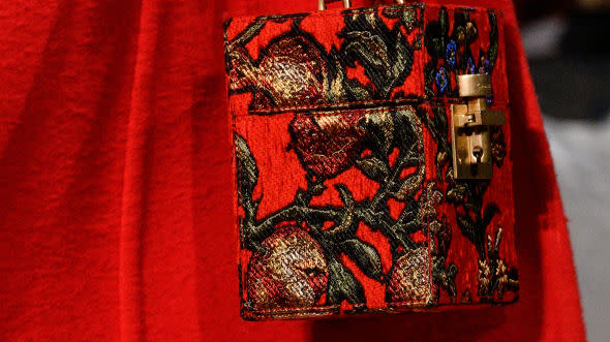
For a two-finger grasp, how wide is the metal lock hardware? Roughly is fine.
25 mm.
Please, the length of the metal lock hardware? Roughly is fine.
52 mm.
Range to the cube handbag near (368, 142)? Roughly is fine.
832 mm.
Estimate the real-world distance between the metal lock hardware near (474, 128) and the cube handbag near (368, 142). Roughly is fine.
60 mm.
